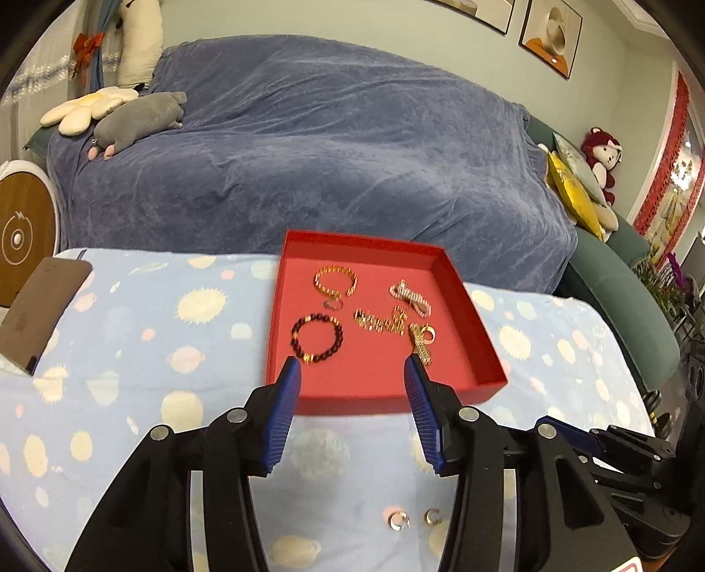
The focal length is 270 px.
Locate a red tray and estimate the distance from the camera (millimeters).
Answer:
(480, 343), 302 millimeters

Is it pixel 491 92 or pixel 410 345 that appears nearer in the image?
pixel 410 345

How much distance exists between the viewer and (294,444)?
0.215 meters

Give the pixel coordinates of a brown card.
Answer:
[39, 308]

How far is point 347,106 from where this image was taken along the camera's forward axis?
0.912m

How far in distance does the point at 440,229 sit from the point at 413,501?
78.0 centimetres

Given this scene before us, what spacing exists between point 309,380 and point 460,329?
8.28 inches

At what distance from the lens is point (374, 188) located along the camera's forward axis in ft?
2.450

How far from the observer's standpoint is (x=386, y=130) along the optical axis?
96.0 centimetres

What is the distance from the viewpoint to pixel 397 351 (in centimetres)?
31.6

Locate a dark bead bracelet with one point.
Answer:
(316, 339)

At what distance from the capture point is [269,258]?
1.278ft

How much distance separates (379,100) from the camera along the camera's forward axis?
0.931m

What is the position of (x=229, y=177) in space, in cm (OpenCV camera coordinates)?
(-35.5, -33.9, 66.7)

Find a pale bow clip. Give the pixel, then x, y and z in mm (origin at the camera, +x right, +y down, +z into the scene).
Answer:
[409, 298], at (76, 3, 370)

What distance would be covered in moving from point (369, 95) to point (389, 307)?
3.345 feet

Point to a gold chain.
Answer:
[378,323]

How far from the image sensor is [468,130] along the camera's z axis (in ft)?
3.457

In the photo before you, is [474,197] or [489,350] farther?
[474,197]

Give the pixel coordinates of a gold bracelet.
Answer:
(335, 281)

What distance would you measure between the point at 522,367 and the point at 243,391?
0.365 m

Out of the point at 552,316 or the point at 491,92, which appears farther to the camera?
the point at 491,92

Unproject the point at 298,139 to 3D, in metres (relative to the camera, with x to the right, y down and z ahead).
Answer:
(-0.198, -0.562, 0.850)
